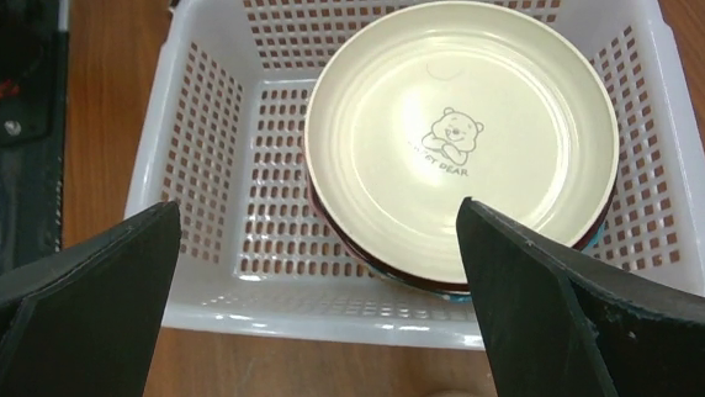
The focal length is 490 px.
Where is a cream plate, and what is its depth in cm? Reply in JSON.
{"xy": [452, 101], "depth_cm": 34.5}
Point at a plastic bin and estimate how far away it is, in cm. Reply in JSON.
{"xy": [264, 269], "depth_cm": 39.7}
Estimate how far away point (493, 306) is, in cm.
11.9
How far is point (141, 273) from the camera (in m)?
0.118
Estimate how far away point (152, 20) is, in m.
0.521
